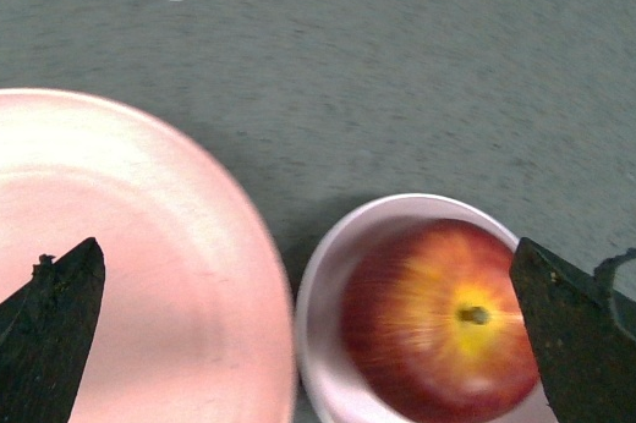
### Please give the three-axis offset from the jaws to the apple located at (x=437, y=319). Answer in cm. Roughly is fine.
Right by 5 centimetres; down by 7 centimetres; forward by 4 centimetres

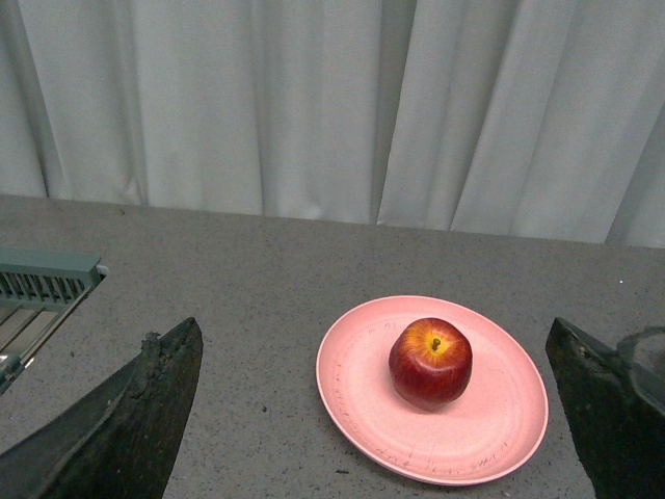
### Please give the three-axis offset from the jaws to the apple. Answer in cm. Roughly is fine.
Right by 8 centimetres; down by 20 centimetres; forward by 20 centimetres

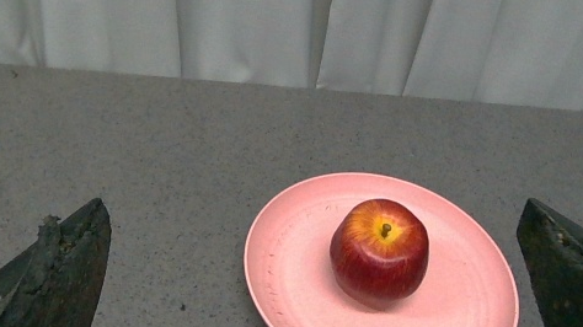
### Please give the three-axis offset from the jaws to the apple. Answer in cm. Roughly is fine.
Right by 8 centimetres; down by 20 centimetres; forward by 20 centimetres

